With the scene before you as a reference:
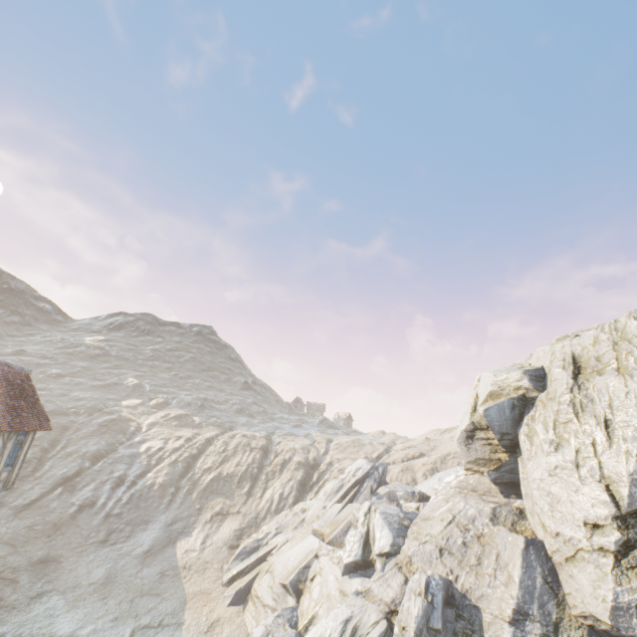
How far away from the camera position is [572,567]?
48.4 ft

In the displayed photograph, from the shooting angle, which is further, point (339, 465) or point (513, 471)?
point (339, 465)

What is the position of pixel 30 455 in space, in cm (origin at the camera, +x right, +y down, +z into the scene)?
(-3328, 1580, 3678)

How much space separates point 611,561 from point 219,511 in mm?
34562

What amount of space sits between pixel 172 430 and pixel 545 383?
5291cm

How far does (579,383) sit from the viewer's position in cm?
1772

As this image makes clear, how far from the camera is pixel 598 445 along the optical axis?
49.2 ft

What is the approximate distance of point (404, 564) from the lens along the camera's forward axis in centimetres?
2020

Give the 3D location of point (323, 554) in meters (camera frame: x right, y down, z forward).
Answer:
(0.42, 18.31, 24.67)

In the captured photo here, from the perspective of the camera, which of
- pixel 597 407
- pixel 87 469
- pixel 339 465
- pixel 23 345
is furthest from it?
pixel 23 345

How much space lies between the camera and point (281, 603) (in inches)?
892

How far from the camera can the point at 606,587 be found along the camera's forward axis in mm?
12781

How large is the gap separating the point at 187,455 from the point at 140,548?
15.8m

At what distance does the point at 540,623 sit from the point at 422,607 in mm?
5134

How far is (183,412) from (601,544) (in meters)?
62.0

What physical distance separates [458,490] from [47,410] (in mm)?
55104

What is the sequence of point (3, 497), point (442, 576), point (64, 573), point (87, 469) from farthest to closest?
1. point (87, 469)
2. point (3, 497)
3. point (64, 573)
4. point (442, 576)

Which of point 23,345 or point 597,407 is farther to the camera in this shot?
point 23,345

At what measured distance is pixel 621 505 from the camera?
43.1ft

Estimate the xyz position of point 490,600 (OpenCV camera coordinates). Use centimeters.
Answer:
(860, 1413, 1595)

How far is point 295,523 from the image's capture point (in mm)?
32438

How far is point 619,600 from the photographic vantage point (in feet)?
40.4

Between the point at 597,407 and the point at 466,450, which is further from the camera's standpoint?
the point at 466,450
